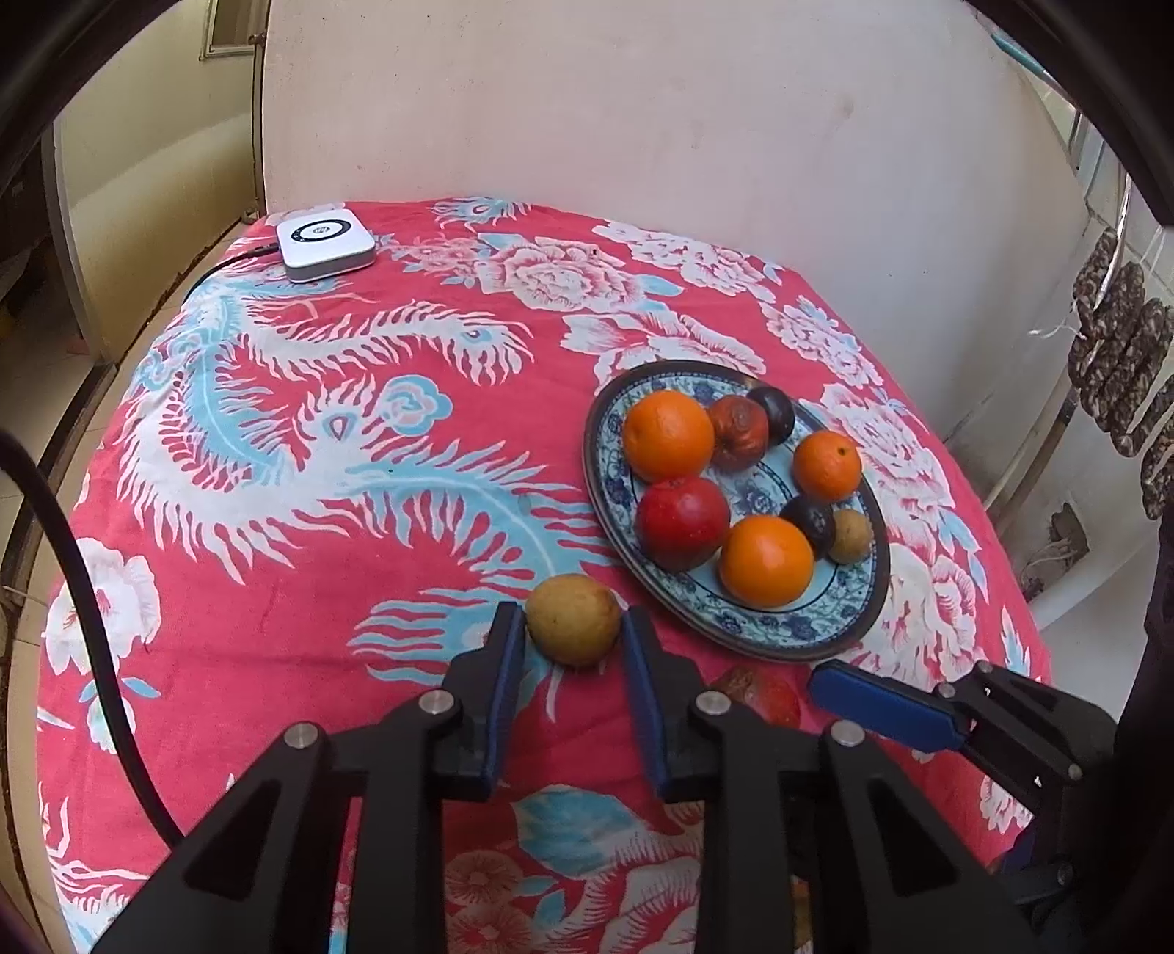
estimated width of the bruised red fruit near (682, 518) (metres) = 0.030
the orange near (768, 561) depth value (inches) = 5.2
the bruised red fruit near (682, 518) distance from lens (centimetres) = 13.2
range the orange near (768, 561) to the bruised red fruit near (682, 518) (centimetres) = 3.2
